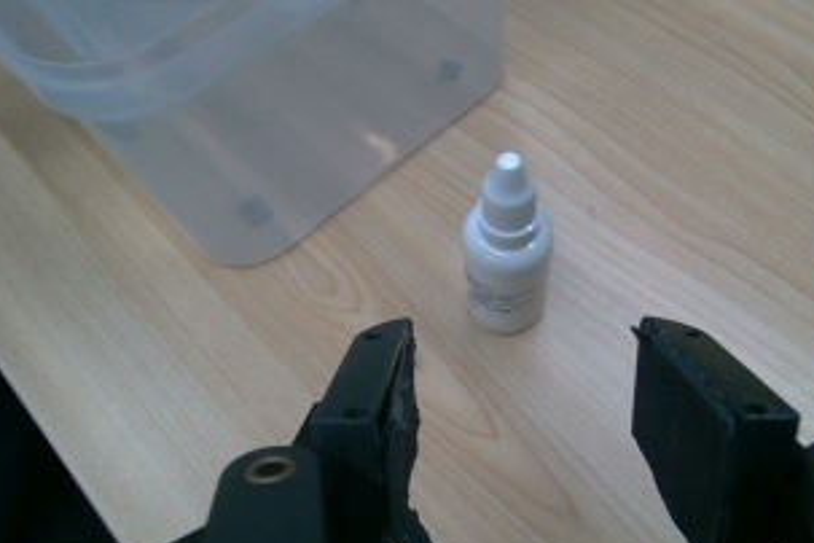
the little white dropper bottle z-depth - 18.4 cm
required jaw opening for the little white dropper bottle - 2.9 cm
